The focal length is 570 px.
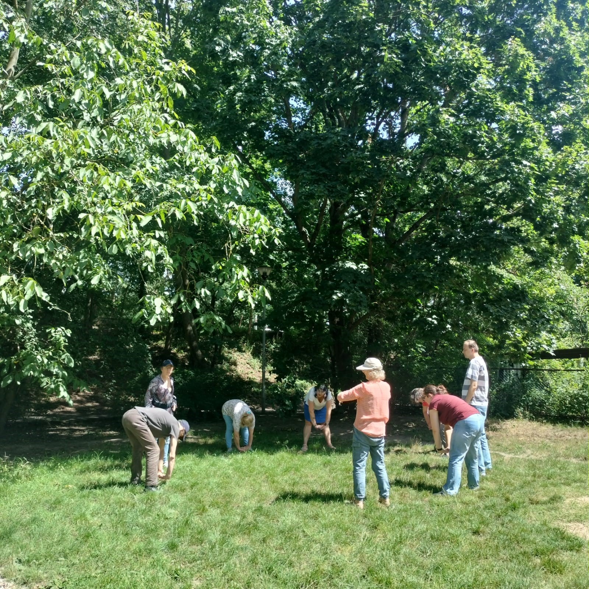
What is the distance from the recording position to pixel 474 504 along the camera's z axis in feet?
20.9

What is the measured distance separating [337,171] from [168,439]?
609 centimetres

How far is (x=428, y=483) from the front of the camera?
7363 millimetres

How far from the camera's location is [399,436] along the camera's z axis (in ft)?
39.5

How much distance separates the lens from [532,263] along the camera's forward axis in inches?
488

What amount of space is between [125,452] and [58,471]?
1.86 m

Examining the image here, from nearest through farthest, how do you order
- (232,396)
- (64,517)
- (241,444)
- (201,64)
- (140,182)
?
(64,517), (140,182), (241,444), (201,64), (232,396)

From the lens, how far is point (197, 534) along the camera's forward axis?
17.6ft

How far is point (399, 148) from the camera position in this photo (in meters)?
11.3

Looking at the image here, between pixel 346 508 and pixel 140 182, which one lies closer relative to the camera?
pixel 346 508

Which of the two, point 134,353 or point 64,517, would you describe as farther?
point 134,353

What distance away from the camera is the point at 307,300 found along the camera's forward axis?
12375 mm

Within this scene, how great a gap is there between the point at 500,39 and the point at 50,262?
39.1 ft

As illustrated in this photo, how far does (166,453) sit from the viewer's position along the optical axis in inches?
310

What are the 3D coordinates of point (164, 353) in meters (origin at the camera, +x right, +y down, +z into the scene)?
(-4.67, 2.13, 20.45)

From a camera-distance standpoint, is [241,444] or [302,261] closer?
[241,444]

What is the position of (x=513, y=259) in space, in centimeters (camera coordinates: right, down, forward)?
(520, -83, 1354)

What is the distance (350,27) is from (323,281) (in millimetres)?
5156

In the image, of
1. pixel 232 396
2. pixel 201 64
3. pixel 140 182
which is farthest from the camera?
pixel 232 396

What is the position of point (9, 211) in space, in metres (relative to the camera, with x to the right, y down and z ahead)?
(-3.16, -0.92, 6.30)

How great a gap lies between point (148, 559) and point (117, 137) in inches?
183

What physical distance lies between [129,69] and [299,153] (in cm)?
457

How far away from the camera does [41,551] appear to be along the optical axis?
192 inches
